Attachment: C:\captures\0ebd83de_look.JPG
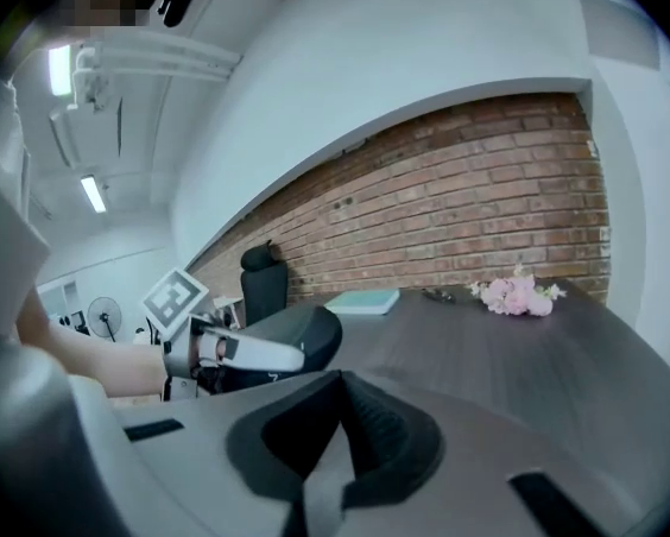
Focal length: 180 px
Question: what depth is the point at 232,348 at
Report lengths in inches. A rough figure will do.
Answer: 6 inches

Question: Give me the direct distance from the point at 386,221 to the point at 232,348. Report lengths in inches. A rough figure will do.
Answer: 29 inches

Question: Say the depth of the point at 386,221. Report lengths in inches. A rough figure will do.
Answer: 29 inches

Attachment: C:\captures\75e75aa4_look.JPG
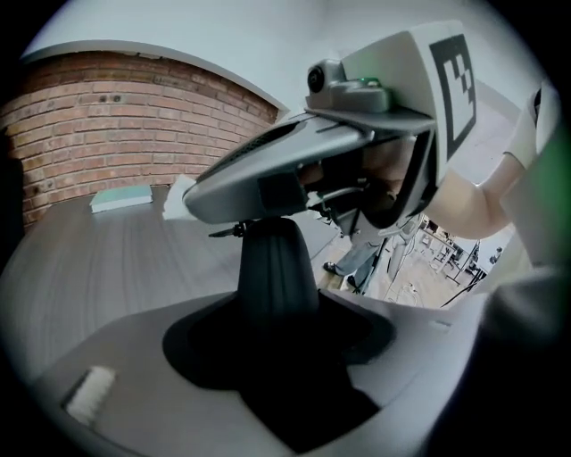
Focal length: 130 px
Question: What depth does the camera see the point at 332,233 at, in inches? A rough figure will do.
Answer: 24 inches

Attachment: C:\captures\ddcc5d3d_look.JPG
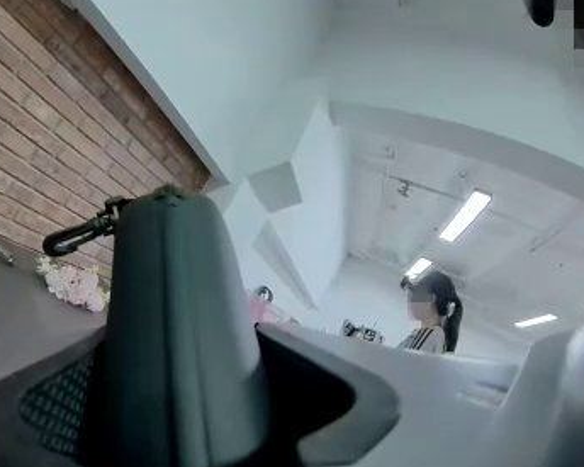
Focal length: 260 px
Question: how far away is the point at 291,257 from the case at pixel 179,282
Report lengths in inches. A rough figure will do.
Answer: 92 inches

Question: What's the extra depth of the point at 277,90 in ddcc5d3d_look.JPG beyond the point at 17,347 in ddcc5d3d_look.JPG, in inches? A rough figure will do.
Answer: 41 inches

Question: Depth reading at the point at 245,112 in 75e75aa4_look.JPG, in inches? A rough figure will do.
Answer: 30 inches

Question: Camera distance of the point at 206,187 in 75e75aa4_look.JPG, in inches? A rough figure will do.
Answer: 3 inches

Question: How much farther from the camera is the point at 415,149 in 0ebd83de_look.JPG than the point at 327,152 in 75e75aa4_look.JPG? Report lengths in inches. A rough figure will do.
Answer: 21 inches

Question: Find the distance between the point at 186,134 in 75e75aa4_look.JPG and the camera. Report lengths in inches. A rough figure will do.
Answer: 22 inches

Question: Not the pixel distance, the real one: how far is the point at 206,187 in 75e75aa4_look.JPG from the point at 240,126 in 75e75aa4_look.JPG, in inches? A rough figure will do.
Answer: 39 inches

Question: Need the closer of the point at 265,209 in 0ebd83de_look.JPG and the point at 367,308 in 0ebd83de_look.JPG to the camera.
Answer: The point at 367,308 in 0ebd83de_look.JPG

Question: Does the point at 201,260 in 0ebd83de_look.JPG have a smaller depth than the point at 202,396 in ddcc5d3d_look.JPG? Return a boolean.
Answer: False

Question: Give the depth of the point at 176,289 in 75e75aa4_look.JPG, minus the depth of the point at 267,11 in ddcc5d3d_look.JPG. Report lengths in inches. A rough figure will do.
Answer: -30 inches

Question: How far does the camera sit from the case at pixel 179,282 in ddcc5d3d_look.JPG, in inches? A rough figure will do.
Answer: 4 inches

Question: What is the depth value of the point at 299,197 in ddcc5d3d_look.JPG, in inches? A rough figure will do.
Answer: 58 inches

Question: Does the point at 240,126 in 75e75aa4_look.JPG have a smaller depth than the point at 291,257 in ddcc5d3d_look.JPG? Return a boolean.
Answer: True

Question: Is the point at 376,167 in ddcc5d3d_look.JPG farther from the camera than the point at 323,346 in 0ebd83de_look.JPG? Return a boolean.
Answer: True

